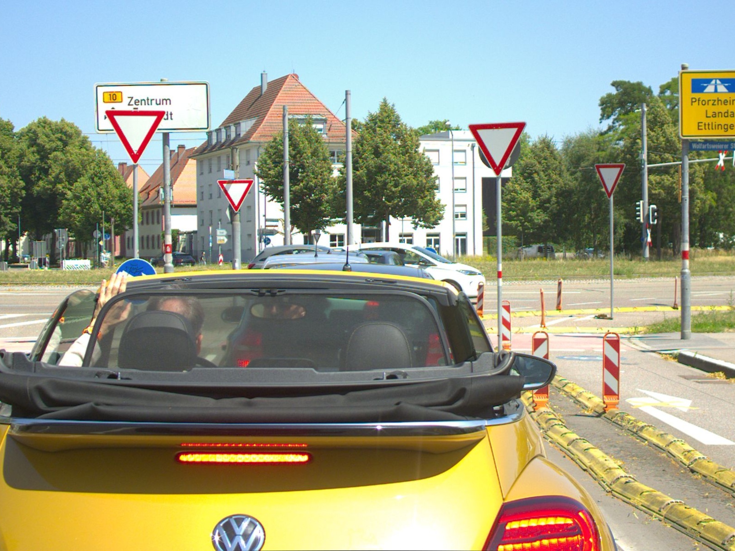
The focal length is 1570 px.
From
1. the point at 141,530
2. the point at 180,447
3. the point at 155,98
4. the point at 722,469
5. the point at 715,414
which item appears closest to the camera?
the point at 141,530

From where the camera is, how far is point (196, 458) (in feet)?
11.2

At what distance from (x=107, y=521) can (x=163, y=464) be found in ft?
0.69

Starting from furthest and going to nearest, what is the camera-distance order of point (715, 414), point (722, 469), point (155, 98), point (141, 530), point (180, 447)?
point (155, 98) > point (715, 414) > point (722, 469) > point (180, 447) > point (141, 530)

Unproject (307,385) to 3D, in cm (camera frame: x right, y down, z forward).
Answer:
(-18, 32, 459)

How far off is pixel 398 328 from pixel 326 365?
0.78 ft

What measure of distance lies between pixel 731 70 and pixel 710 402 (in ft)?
36.2

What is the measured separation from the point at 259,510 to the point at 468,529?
1.50 feet

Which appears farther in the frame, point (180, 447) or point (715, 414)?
point (715, 414)

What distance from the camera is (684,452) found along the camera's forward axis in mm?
11702

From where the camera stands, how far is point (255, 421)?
3.65 metres

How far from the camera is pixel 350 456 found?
330 cm

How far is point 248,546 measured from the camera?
3.33 metres

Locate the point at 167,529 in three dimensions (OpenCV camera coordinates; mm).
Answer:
(-424, 537, 3348)

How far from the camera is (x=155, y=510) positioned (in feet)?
11.1

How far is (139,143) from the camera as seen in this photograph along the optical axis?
69.9ft

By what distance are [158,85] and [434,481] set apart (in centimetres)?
2248

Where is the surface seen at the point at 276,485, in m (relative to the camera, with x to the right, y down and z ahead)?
(-0.20, 0.46, 3.48)

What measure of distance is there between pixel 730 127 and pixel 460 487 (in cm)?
2302

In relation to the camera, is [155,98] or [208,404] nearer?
[208,404]

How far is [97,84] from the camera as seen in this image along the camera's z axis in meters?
25.6

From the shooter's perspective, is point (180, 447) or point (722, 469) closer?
point (180, 447)

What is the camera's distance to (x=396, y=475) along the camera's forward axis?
3458 mm
